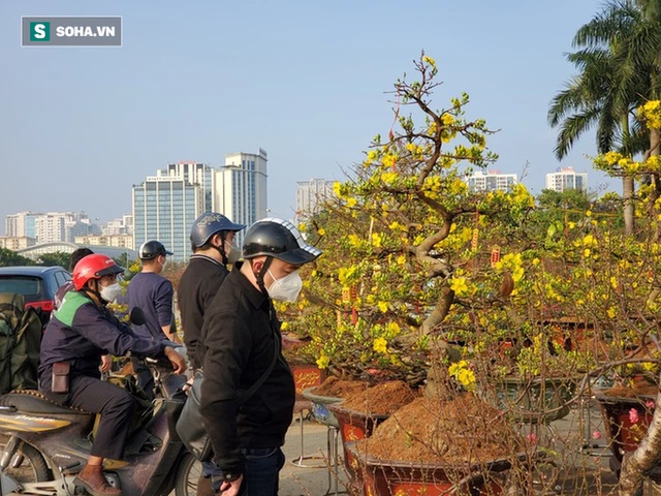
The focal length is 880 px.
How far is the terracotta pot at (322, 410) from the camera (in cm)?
616.8
